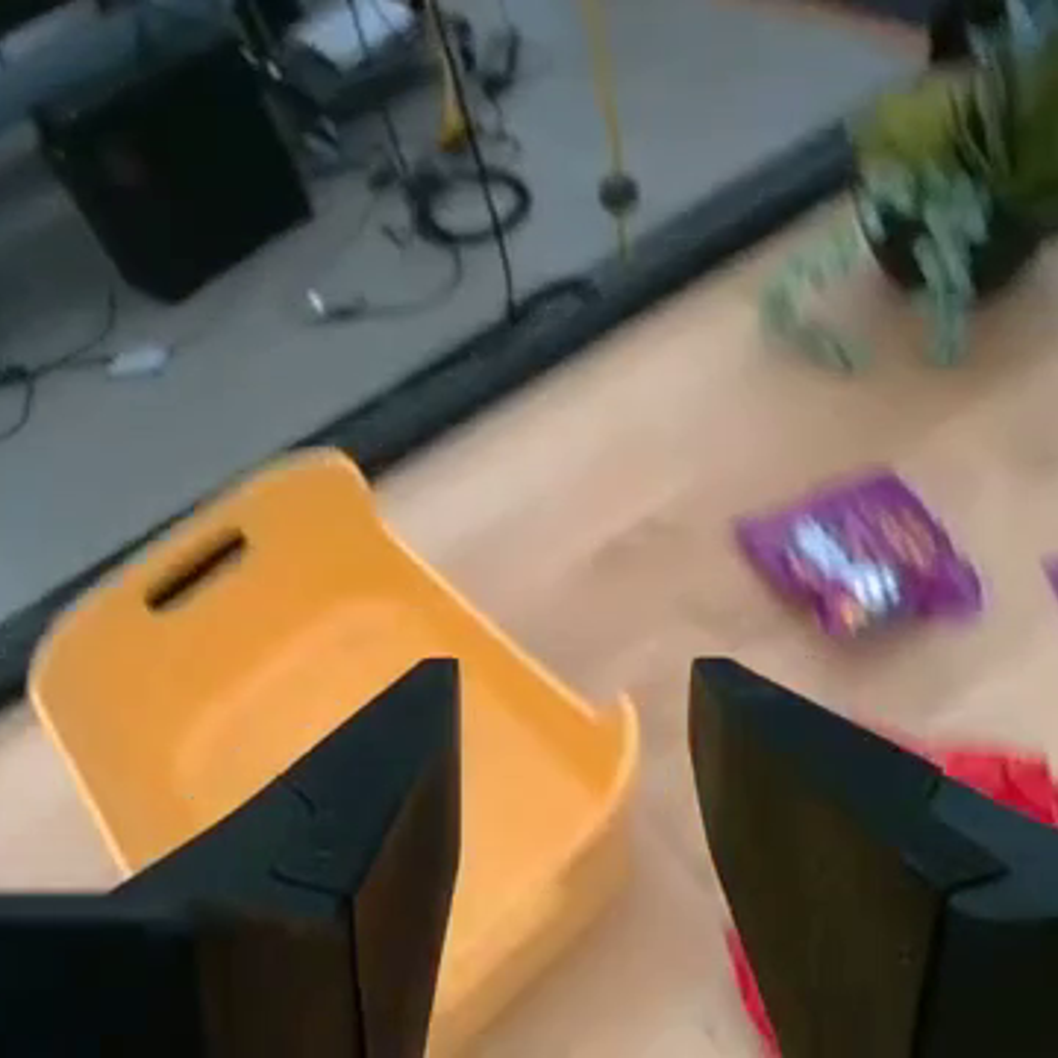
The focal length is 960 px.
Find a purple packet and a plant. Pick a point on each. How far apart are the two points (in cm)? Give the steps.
Purple packet: pixel (850, 553), depth ≈ 34.4 cm
Plant: pixel (988, 142), depth ≈ 37.6 cm
Difference in the image plane ≈ 17.7 cm
Depth difference = 37.6 − 34.4 = 3.2 cm
Total distance = √(difference in the image plane² + depth difference²) = √(17.7² + 3.2²) = 18.0 cm
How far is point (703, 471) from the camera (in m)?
0.404
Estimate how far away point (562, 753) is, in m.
0.329
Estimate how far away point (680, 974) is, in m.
0.286
